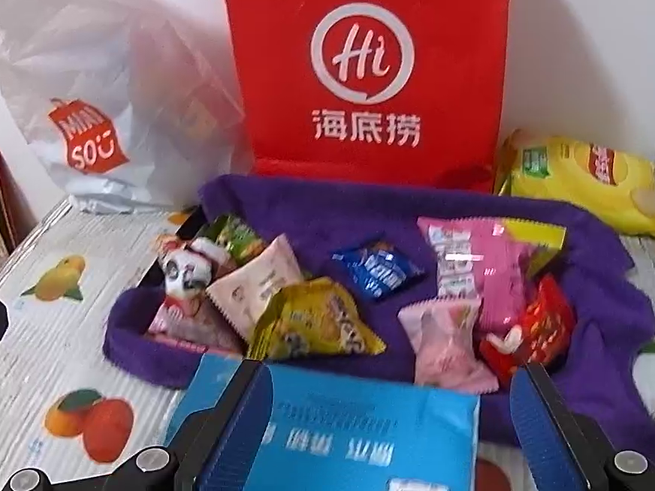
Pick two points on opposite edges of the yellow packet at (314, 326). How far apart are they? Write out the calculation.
Physical size: about 5.1 cm
Edge pixels: (311, 278), (316, 357)
Size in pixels = sqrt((316 - 311)^2 + (357 - 278)^2) = 79 px
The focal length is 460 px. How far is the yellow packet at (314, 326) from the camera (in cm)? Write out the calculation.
Depth = focal length * physical size / size in pixels = 460 * 5.1 / 79 = 29.7 cm
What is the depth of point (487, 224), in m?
0.321
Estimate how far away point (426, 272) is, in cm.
36.9
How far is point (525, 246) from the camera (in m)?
0.300
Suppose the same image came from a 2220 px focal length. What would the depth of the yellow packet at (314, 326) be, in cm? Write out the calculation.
Depth = focal length * physical size / size in pixels = 2220 * 5.1 / 79 = 143.3 cm
